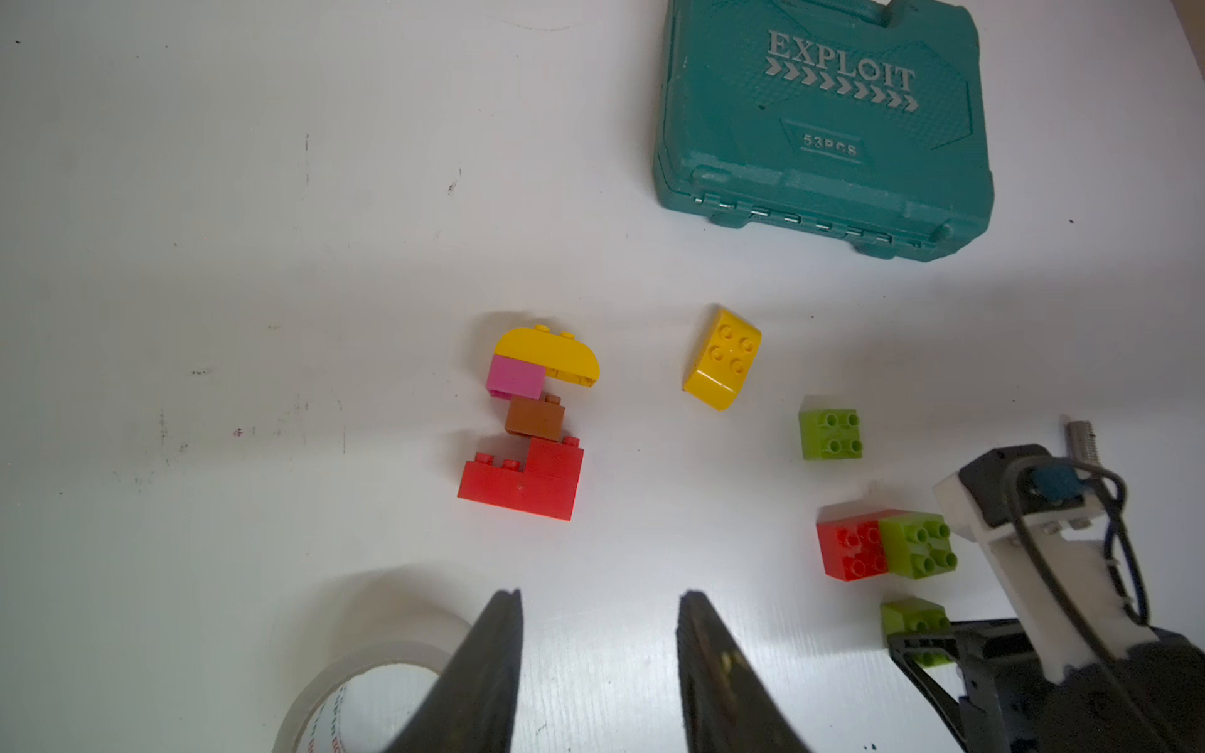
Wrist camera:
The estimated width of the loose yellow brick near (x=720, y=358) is 3.5 centimetres.
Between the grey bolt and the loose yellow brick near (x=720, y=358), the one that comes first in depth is the loose yellow brick.
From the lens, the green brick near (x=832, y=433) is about 28.3 centimetres away.
